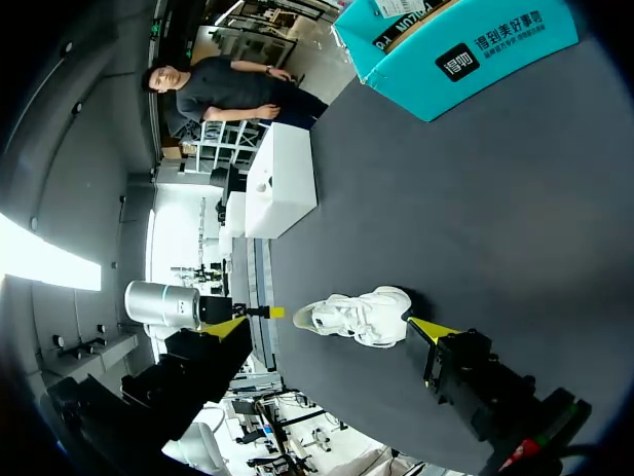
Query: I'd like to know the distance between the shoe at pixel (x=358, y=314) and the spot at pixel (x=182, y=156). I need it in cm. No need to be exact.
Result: 541
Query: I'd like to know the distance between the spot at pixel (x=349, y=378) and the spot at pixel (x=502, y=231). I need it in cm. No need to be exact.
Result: 49
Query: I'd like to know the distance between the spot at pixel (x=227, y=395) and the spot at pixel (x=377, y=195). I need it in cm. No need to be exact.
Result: 220
